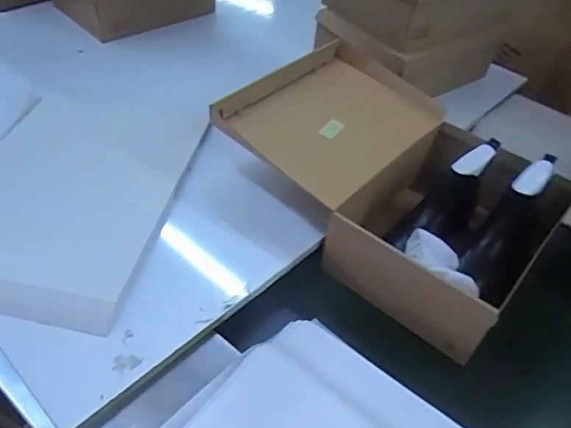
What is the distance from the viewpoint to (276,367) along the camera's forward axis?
1.983 feet

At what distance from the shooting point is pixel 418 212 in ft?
2.688

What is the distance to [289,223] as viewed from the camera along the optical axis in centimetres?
80.4

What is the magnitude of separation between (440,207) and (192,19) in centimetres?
85.7

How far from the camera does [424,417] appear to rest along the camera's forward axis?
59.3 centimetres

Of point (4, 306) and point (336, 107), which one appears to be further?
point (336, 107)

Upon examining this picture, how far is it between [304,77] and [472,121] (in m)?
0.415

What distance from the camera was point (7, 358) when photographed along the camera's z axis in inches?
23.74

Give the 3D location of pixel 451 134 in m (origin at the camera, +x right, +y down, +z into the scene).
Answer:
(0.306, -0.148, 0.933)

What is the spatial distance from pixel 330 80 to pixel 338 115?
78mm

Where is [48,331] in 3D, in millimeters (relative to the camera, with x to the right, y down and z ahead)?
(-303, 150, 621)

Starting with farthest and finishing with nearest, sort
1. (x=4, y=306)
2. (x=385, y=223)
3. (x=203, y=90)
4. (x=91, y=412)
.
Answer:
(x=203, y=90), (x=385, y=223), (x=4, y=306), (x=91, y=412)

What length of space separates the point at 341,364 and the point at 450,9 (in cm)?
72.2

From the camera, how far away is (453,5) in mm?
970

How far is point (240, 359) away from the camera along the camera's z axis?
616 millimetres

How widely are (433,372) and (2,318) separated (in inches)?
24.88

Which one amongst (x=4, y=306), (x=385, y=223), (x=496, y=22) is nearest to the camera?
(x=4, y=306)

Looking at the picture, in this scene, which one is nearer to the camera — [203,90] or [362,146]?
[362,146]

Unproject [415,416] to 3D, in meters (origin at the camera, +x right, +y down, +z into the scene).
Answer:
(0.152, 0.238, 0.592)

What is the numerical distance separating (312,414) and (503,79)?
980 millimetres

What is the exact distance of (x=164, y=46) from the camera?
1260 mm

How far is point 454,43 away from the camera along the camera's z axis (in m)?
1.057

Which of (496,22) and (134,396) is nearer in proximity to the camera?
(134,396)
